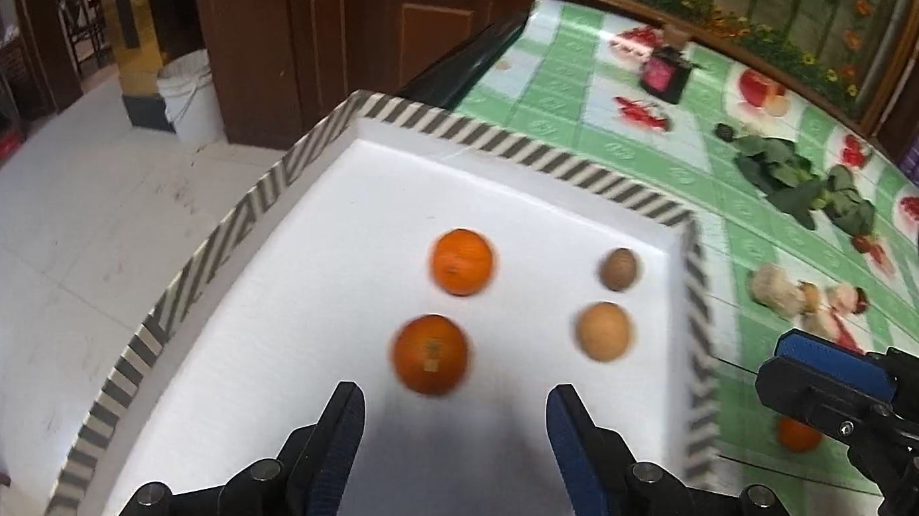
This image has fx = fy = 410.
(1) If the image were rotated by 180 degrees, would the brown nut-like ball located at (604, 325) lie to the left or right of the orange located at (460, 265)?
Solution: Left.
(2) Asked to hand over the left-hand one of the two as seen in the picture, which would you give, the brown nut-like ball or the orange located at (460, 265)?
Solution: The orange.
